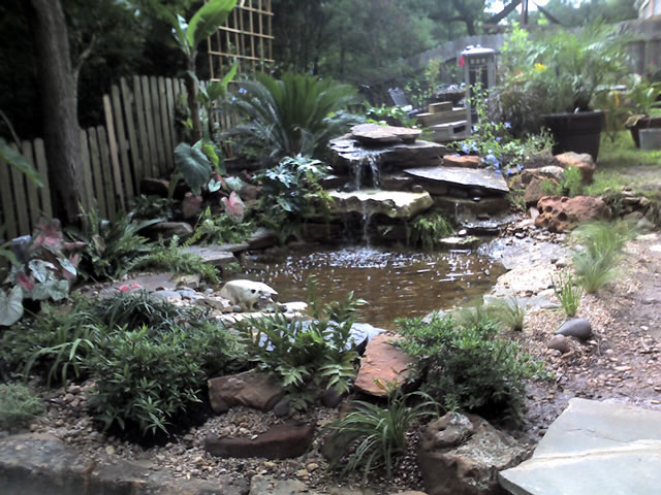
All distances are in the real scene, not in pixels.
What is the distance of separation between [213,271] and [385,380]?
2871mm

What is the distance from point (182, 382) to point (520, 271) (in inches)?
115

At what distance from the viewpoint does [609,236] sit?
3820mm

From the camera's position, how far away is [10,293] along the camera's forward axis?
3.26 metres

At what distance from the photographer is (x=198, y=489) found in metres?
1.98

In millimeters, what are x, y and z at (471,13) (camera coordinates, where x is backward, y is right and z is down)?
(-14500, 3536, -5868)

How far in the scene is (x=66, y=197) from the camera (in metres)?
4.74

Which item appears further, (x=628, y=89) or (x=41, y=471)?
(x=628, y=89)

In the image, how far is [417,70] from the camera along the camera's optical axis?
13.6 m

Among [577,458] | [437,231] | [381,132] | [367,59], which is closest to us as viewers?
[577,458]

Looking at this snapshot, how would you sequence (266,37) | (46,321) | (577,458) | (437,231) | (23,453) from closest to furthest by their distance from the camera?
1. (577,458)
2. (23,453)
3. (46,321)
4. (437,231)
5. (266,37)

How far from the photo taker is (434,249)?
5.69 m

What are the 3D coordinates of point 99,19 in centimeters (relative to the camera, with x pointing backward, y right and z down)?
(-549, -219, -217)

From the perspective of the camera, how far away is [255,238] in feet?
19.2

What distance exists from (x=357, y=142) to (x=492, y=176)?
169 centimetres

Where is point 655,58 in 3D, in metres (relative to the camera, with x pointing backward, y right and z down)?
(-10.24, 5.76, -3.36)

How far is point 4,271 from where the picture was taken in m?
4.22

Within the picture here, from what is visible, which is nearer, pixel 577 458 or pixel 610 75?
pixel 577 458

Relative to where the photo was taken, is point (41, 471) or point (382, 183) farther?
point (382, 183)

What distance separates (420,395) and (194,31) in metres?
5.57

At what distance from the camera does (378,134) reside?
270 inches

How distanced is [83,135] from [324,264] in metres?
2.60

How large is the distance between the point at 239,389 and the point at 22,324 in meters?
1.61
